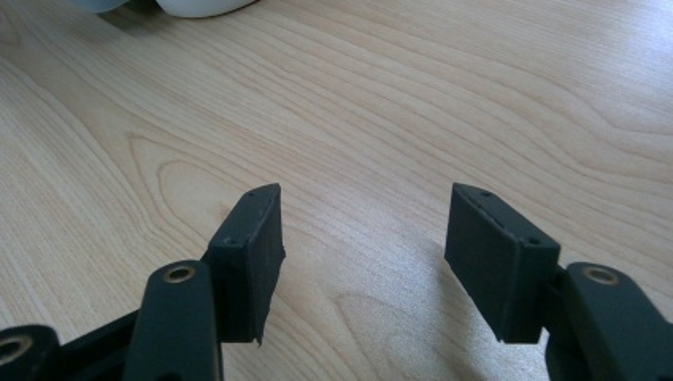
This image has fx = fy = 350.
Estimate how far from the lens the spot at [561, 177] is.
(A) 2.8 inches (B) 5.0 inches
B
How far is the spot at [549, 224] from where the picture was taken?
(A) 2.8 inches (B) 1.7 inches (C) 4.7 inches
C
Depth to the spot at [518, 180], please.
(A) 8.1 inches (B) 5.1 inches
B
